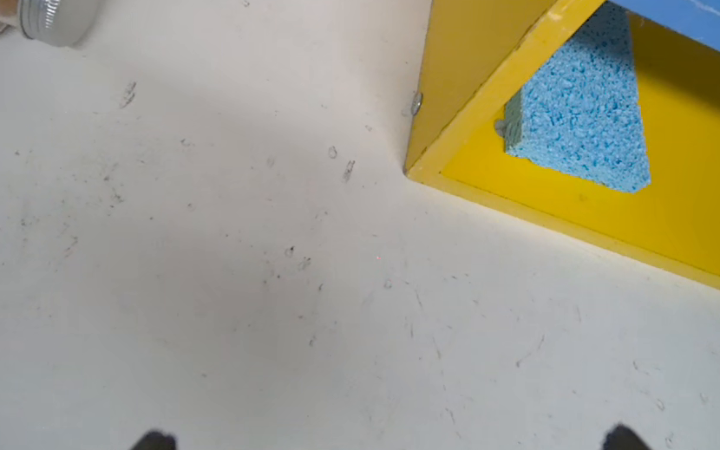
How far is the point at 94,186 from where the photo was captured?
0.761 feet

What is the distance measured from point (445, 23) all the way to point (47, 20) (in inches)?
6.78

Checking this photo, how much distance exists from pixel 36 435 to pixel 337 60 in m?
0.185

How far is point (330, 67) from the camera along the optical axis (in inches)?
11.13

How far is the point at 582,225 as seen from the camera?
28.6 cm

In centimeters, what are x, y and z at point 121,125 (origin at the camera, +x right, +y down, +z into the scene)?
(-9.8, -4.0, 24.2)

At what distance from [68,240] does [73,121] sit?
46 mm

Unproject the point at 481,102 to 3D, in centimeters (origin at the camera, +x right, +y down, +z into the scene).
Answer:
(4.6, -4.4, 21.5)

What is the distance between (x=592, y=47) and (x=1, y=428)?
11.94 inches

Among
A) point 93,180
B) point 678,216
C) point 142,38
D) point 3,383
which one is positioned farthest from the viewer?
point 678,216

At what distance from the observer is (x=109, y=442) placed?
0.210m

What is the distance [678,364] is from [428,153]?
0.522 ft

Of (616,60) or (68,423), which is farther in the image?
(616,60)

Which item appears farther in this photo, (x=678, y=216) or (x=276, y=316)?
(x=678, y=216)

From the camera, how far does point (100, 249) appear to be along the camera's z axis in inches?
8.91

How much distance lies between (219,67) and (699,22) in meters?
0.194

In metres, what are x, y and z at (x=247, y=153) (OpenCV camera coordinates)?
(-0.048, -0.030, 0.256)

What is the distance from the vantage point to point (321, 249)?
25.3 centimetres

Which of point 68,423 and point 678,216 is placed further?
point 678,216

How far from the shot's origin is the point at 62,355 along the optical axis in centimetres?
21.3

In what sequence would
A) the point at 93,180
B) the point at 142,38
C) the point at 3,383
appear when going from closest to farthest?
1. the point at 3,383
2. the point at 93,180
3. the point at 142,38

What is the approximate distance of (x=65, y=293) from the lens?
21.8cm

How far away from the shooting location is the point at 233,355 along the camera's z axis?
23.0 cm
